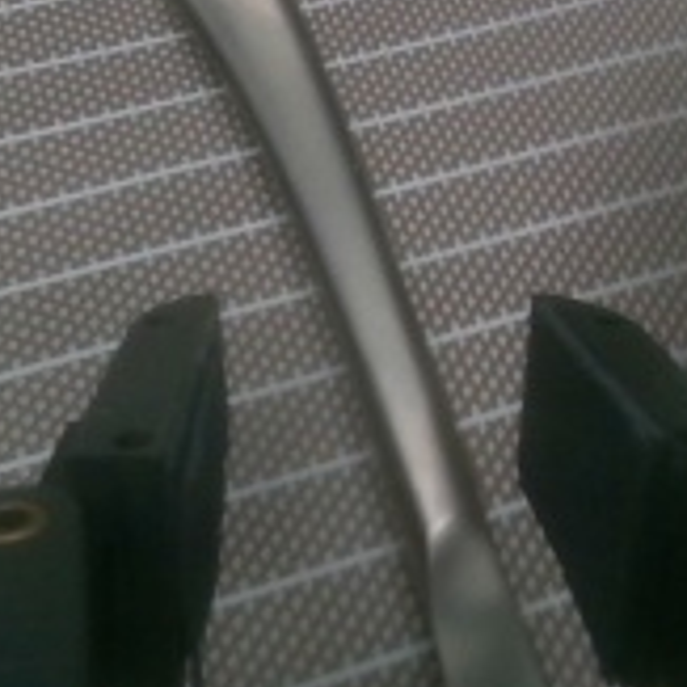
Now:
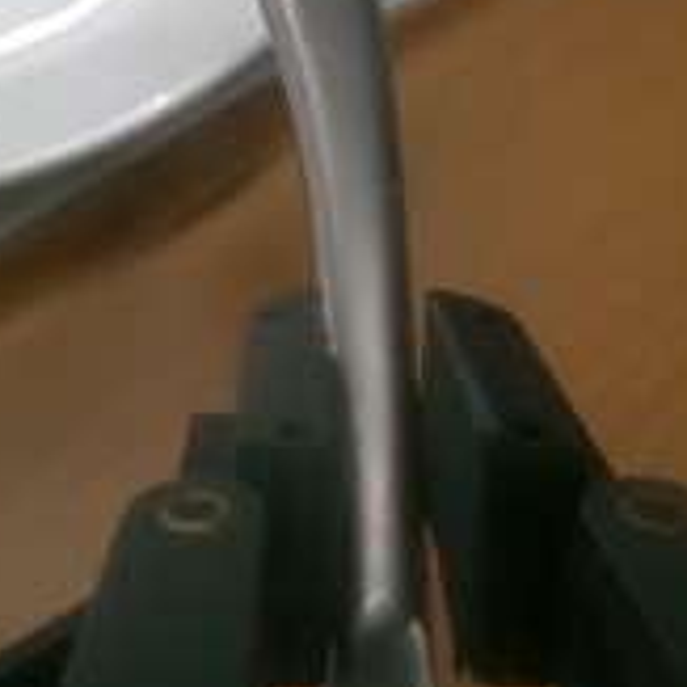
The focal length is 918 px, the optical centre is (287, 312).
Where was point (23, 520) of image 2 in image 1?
out of view
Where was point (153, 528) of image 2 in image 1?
on the gripper
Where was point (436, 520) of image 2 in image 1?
on the gripper
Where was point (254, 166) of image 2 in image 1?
out of view
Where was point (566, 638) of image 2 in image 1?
on the gripper
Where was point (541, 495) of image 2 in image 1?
on the gripper
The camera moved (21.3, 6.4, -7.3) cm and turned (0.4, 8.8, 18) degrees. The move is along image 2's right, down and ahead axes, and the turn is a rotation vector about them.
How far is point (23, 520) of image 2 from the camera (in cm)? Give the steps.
Match in image 1: out of view, so can't triangulate
Depth by eye ≈ 16.6 cm
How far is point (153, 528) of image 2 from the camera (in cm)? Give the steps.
Match in image 1: it moves with the camera, so can't triangulate
Depth by eye ≈ 6.9 cm
